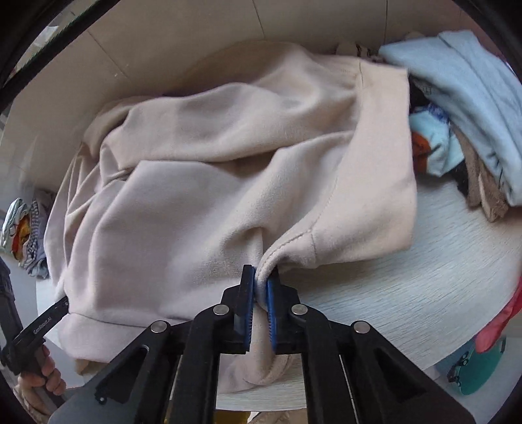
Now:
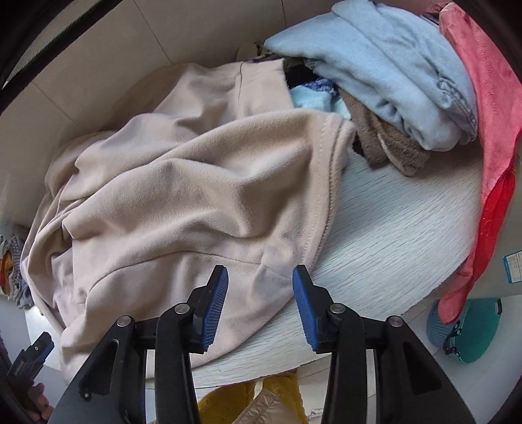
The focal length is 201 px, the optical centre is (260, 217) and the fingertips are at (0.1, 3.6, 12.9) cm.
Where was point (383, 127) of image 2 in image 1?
[487, 176]
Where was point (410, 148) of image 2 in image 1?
[501, 201]
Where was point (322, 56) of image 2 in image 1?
[452, 91]
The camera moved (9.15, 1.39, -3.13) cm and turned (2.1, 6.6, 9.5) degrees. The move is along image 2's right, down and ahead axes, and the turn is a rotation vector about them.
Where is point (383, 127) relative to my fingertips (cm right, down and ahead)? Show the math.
In image 1: (487, 176)
Lens distortion: too large to triangulate
Depth by eye ≈ 16.1 cm
Right of the camera ≈ 12.5 cm
Down from the camera ≈ -9.2 cm
From the fingertips = (right, down, depth) − fingertips = (12.5, -9.2, 16.1) − (0.1, 3.6, 12.9) = (12.4, -12.8, 3.2) cm
Would closing now pinch that exact spot? no
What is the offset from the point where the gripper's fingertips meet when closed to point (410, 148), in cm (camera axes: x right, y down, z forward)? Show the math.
In image 1: (501, 201)
Lens distortion: too large to triangulate
Depth by eye ≈ 15.0 cm
Right of the camera ≈ 14.9 cm
Down from the camera ≈ -6.8 cm
From the fingertips = (right, down, depth) − fingertips = (14.9, -6.8, 15.0) − (0.1, 3.6, 12.9) = (14.8, -10.4, 2.1) cm
Would closing now pinch that exact spot? no
